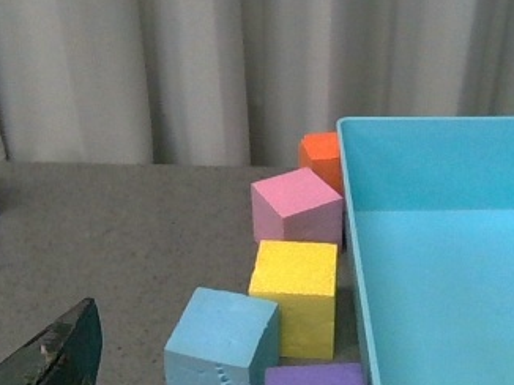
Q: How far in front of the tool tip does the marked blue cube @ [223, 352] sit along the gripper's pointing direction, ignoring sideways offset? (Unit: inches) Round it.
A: 8 inches
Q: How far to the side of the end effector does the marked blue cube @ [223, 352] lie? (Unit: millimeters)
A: left: 53 millimeters
